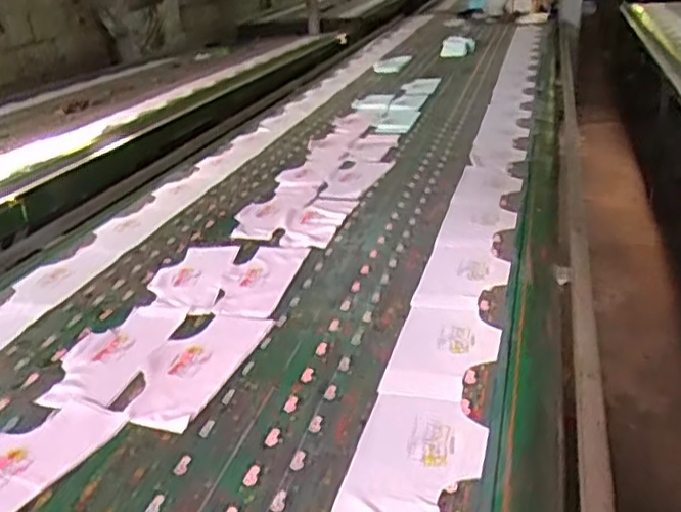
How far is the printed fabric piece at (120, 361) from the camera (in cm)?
119.3
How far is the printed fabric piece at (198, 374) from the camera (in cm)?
112.5
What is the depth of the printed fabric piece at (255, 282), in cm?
140.5
